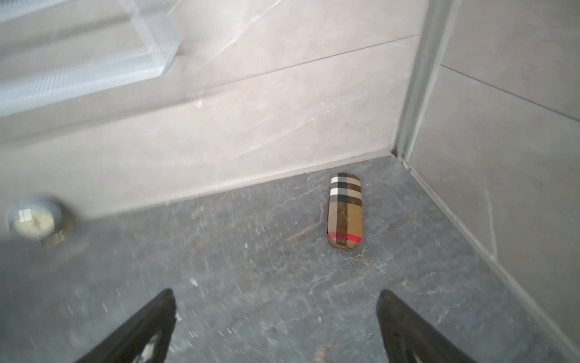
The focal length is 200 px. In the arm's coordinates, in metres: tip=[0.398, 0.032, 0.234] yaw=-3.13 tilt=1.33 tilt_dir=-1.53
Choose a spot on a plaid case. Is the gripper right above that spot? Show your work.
Plaid case: at (345, 210)
Spot straight below the gripper: below the image
Error right in the image ≈ 0.102 m
Error up in the image ≈ 0.201 m
Image right, in the arm's axes = (cos(yaw), sin(yaw)) = (cos(-3.13), sin(-3.13)) = (-1.000, -0.012)
Image up, in the arm's axes = (-sin(yaw), cos(yaw)) = (0.012, -1.000)
Move = error right · image right + error up · image up = 0.102 · (-1.000, -0.012) + 0.201 · (0.012, -1.000) = (-0.100, -0.202) m
Goal = tip + move = (0.398, 0.032) + (-0.100, -0.202) = (0.298, -0.170) m
Length of the move = √((-0.100)² + (-0.202)²) = 0.225 m
Lined up (within 0.02 m)? 0.225 ≥ 0.02, so no
